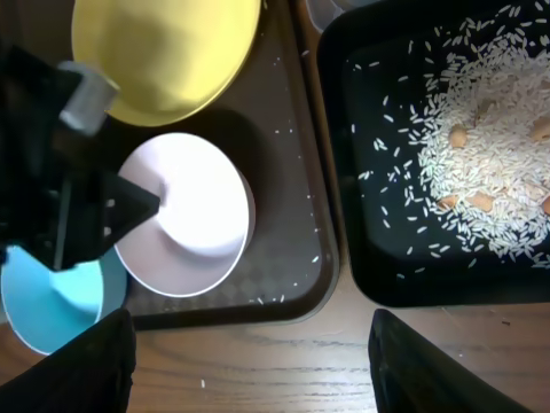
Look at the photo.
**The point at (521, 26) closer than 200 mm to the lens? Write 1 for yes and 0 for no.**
0

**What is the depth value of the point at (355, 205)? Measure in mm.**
270 mm

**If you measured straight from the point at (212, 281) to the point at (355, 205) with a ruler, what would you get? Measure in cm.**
12 cm

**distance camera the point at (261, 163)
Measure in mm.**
292 mm

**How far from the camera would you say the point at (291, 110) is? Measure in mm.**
284 mm

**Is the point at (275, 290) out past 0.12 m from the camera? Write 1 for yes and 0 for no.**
1

